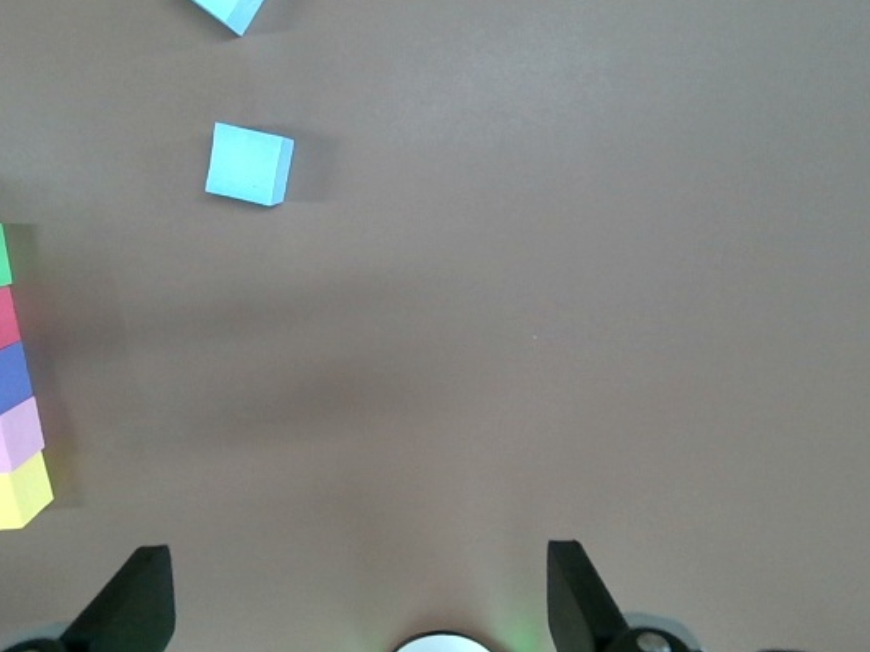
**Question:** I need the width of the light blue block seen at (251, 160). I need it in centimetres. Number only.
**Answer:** 6.9

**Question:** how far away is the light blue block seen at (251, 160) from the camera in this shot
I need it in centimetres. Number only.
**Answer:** 55.5

